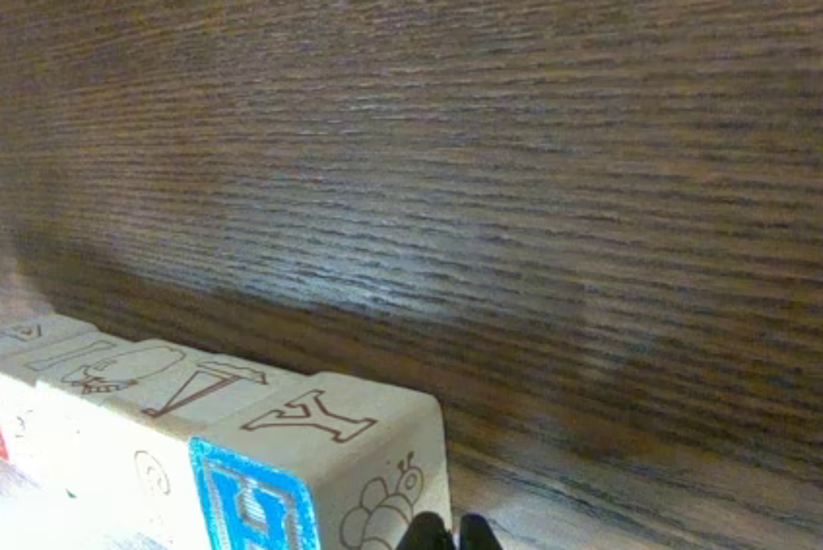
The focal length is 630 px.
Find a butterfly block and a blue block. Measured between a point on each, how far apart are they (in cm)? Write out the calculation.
Butterfly block: pixel (321, 463), depth ≈ 9.3 cm
Blue block: pixel (264, 539), depth ≈ 9.9 cm
Offset across the image ≈ 1.7 cm
Depth offset = 9.9 - 9.3 = 0.6 cm
Straight-line distance = √(offset across the image² + depth offset²) = √(1.7² + 0.6²) = 1.8 cm
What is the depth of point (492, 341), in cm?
10.0
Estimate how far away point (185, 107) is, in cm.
12.9
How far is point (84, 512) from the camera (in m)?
0.23
